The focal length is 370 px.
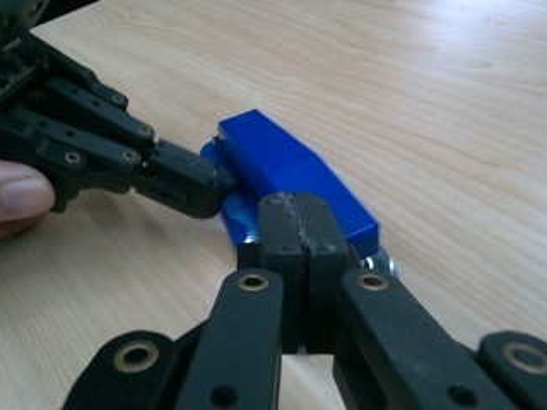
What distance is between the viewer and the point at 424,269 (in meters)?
0.167

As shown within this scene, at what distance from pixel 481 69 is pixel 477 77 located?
1.1cm

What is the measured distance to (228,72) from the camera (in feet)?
0.969

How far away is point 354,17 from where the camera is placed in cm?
33.6

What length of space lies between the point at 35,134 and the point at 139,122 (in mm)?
47

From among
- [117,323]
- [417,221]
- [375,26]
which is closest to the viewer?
[117,323]

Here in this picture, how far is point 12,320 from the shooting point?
0.168m

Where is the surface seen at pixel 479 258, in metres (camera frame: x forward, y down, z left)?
(0.167, 0.024, -0.091)

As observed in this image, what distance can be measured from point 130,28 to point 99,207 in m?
0.251

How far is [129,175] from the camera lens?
153mm

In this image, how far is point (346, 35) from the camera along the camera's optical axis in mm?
316

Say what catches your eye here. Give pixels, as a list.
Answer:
- stapler (288, 168)

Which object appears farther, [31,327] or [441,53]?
[441,53]

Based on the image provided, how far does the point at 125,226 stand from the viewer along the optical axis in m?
0.200

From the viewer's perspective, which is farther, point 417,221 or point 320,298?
point 417,221

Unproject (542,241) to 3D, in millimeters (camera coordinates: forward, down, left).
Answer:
(170, 17, -121)

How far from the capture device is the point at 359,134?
231 mm

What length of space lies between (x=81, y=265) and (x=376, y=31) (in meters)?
0.286
